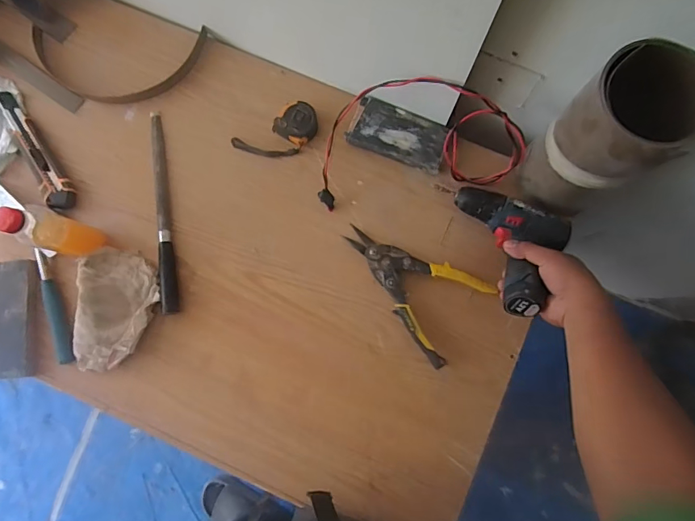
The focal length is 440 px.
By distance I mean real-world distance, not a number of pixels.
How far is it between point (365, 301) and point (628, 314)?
3.019 ft

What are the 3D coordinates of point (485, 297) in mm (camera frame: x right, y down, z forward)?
(204, 55, 657)

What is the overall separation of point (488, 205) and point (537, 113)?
0.537 ft

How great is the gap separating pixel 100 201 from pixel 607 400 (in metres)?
0.72

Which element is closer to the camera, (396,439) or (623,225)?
(396,439)

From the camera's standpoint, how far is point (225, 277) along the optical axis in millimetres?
677

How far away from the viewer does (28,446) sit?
1.23m

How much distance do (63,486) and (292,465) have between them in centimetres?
95.6

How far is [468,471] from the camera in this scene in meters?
0.62

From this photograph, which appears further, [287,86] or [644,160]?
[287,86]

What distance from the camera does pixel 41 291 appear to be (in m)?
0.67

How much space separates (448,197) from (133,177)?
1.618 feet

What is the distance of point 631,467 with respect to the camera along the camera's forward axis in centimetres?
35.1

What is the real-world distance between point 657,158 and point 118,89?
76.6 centimetres

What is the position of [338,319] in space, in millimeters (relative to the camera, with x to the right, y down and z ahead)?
(-13, 90, 673)

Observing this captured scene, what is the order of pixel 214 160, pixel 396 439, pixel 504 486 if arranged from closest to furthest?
pixel 396 439 < pixel 214 160 < pixel 504 486

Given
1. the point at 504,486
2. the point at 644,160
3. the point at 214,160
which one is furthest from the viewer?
the point at 504,486

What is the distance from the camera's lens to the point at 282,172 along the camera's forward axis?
2.281 feet

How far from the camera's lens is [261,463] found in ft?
2.13

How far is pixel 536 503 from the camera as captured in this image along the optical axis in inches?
45.29

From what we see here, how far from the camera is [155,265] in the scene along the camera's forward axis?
674 millimetres

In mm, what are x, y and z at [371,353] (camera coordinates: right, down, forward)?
(36, 138, 656)

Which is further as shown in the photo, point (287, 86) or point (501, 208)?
point (287, 86)
